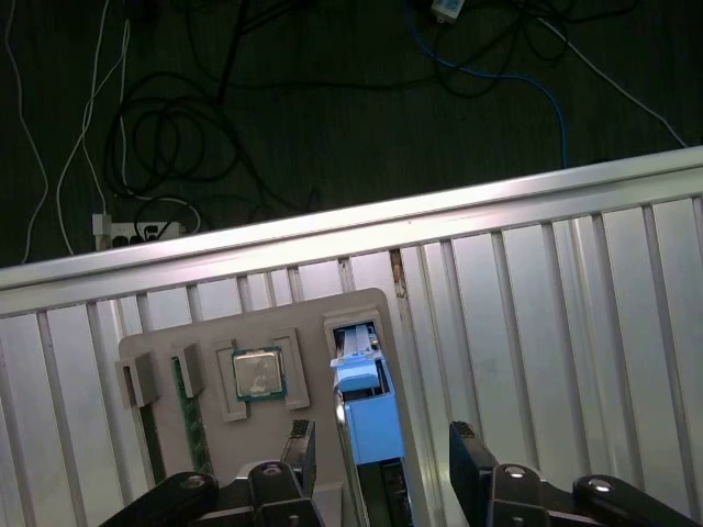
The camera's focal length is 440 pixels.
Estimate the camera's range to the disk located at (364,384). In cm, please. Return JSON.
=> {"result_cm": 17.4}
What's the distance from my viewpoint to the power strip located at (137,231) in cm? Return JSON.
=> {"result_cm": 116.9}
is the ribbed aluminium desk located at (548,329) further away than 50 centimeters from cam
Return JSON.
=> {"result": false}
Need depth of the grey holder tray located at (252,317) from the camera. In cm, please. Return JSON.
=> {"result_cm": 33.0}
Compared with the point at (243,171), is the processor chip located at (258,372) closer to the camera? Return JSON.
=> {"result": true}
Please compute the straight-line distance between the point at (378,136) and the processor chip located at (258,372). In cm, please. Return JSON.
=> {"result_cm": 96.6}
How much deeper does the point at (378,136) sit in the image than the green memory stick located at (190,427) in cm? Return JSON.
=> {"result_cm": 86.0}
